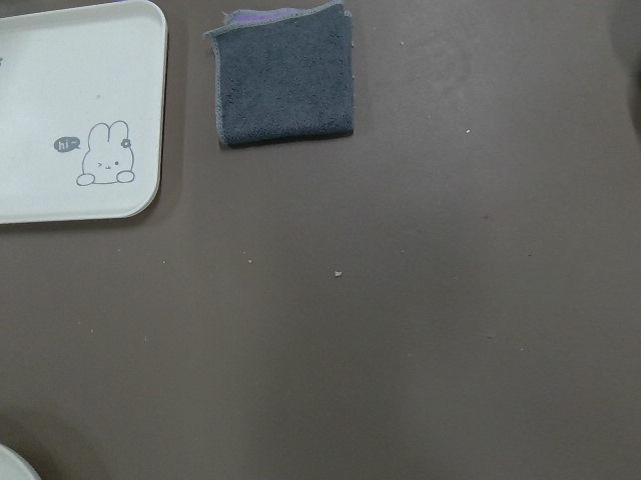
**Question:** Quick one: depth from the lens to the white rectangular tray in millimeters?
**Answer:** The camera depth at the white rectangular tray is 460 mm.

